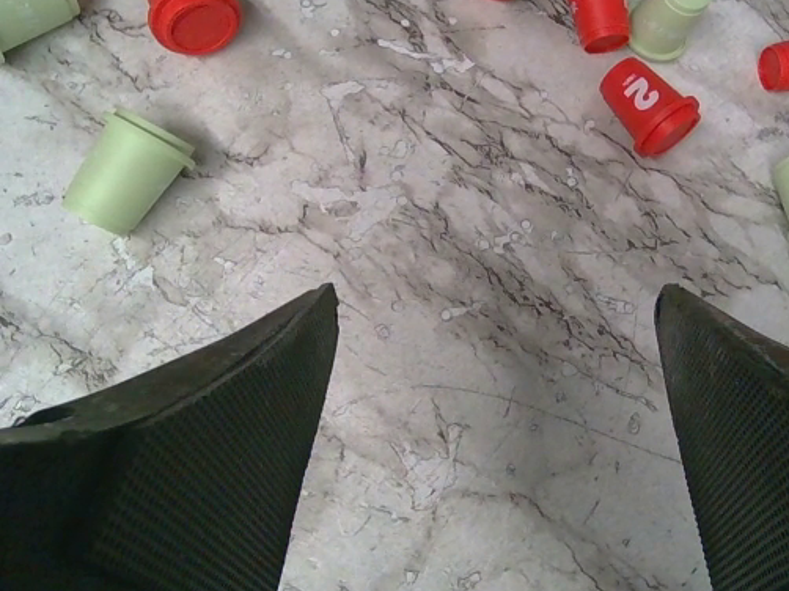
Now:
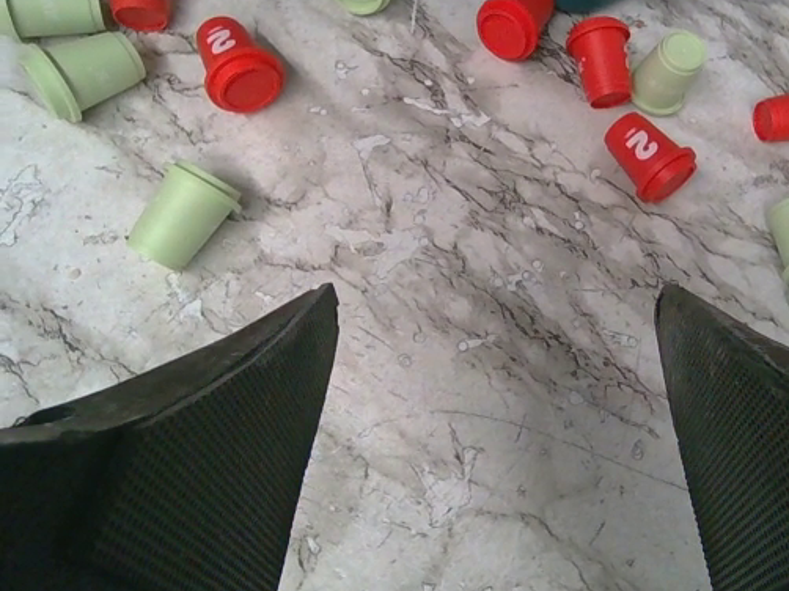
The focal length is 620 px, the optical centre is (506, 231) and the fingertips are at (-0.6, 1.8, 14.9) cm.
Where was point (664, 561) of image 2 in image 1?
[660, 540]
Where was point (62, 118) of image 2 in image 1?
out of view
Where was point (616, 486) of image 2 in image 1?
[612, 462]
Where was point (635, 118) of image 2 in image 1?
[634, 64]
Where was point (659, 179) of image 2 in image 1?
[660, 132]
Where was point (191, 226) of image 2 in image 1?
[138, 185]
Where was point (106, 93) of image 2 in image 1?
[32, 31]
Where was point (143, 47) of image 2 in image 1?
out of view
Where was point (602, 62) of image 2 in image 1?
[598, 0]
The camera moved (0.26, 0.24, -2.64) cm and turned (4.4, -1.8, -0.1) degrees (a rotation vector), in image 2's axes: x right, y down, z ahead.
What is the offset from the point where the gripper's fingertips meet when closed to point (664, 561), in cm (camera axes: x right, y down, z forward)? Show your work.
Same point in image 1: (660, 540)
Lens distortion: small
Without the rotation = (660, 540) rotated by (-4.4, 1.8, 0.1) degrees = (687, 605)
Disparity in y = 605 − 561 = 44 px
Pixels from centre = 605 − 231 = 374 px
Depth = (focal length × move down − pixels from centre × move ahead) ÷ disparity = (620 × 0.24 − 374 × (-2.64)) ÷ 44 = (148.8 − (-987.36)) ÷ 44 = 1136.16 ÷ 44 = 25.8 cm
Right of the camera ≈ 6.7 cm
Down from the camera ≈ 13.9 cm
Offset = (right, down, depth) − fingertips = (6.7, 13.9, 25.8) − (-0.6, 1.8, 14.9) = (7.3, 12.1, 10.9) cm
Between the fingers? no
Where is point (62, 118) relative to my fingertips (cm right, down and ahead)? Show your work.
Same point in image 1: out of view, so can't triangulate
Depth by eye ≈ 27.8 cm
Right of the camera ≈ -20.2 cm
Down from the camera ≈ -5.1 cm
Offset = (right, down, depth) − fingertips = (-20.2, -5.1, 27.8) − (-0.6, 1.8, 14.9) = (-19.6, -6.9, 12.9) cm
Between the fingers? no
